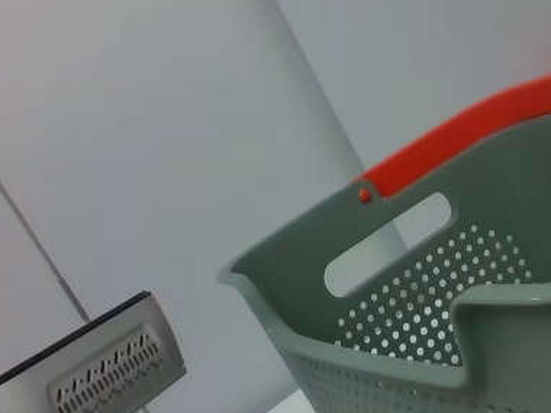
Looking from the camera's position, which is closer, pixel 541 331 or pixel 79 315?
pixel 541 331

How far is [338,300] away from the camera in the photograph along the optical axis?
581 millimetres

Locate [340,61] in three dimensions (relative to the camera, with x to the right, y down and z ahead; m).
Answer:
(0.058, -0.131, 0.796)

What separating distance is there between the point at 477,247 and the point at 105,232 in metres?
0.359

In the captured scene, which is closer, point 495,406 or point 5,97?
point 495,406

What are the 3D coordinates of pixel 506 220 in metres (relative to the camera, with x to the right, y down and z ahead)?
(0.166, 0.010, 0.620)

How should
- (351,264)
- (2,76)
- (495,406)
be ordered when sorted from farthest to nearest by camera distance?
(351,264) → (2,76) → (495,406)

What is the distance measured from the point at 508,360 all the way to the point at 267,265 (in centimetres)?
28.9

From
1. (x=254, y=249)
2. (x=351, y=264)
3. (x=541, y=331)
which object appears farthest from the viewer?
(x=351, y=264)

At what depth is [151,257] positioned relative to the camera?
0.831 m

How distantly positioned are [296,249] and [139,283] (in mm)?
297

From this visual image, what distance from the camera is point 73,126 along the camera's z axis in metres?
0.804

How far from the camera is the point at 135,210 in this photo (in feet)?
2.705

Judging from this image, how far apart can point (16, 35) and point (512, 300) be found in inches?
24.72

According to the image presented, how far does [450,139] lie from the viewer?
0.617 metres

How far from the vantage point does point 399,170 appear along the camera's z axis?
60.7 centimetres

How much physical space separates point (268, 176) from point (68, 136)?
0.186 m

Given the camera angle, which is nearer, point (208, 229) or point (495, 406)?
point (495, 406)

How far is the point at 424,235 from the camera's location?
2.796 feet

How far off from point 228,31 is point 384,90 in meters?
0.170

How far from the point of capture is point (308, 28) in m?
0.810

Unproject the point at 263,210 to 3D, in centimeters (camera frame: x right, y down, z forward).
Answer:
(-1.2, 0.4, 85.9)

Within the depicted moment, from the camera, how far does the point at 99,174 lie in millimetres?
813
